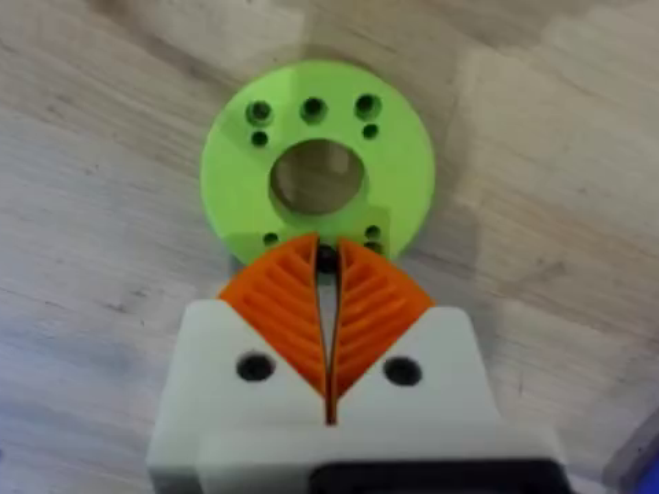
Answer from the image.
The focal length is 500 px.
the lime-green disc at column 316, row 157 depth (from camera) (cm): 20.5
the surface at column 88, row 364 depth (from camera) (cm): 24.2
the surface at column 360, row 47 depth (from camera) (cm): 18.9
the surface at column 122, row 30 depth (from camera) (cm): 18.1
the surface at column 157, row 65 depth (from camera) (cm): 18.7
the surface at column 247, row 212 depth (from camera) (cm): 20.1
